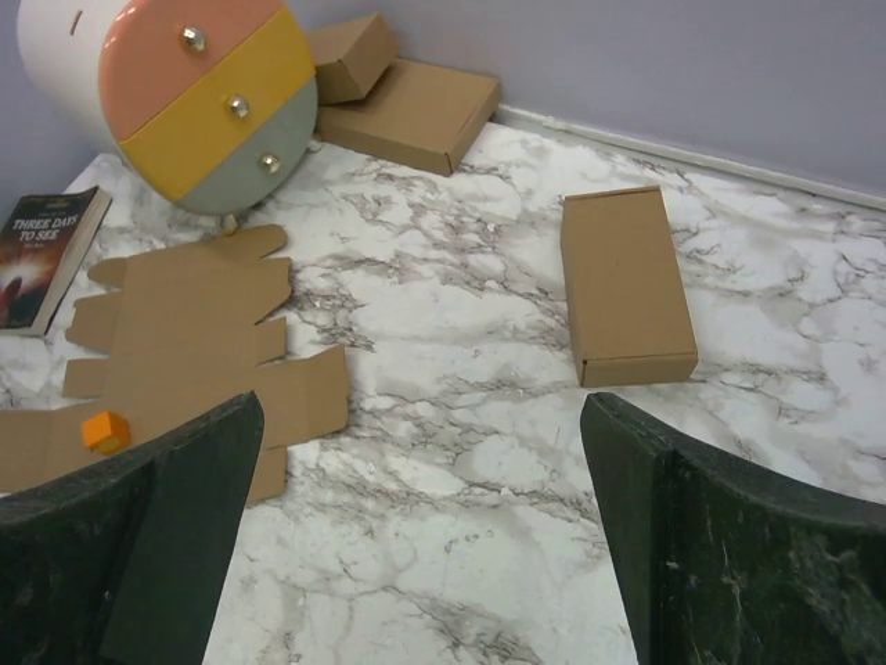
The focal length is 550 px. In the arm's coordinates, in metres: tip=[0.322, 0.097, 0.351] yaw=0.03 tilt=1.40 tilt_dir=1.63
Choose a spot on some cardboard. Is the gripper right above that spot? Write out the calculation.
Cardboard: at (631, 335)
Where the gripper would land: (505, 561)
Error right in the image ≈ 0.120 m
Error up in the image ≈ 0.164 m
Image right, in the arm's axes = (cos(yaw), sin(yaw)) = (cos(0.03), sin(0.03)) = (1.000, 0.030)
Image up, in the arm's axes = (-sin(yaw), cos(yaw)) = (-0.030, 1.000)
Move = error right × image right + error up × image up = 0.120 × (1.000, 0.030) + 0.164 × (-0.030, 1.000) = (0.115, 0.168) m
Goal = tip + move = (0.322, 0.097) + (0.115, 0.168) = (0.437, 0.265) m
Length of the move = √(0.115² + 0.168²) = 0.204 m
Lined up (within 0.02 m)? 0.204 ≥ 0.02, so no
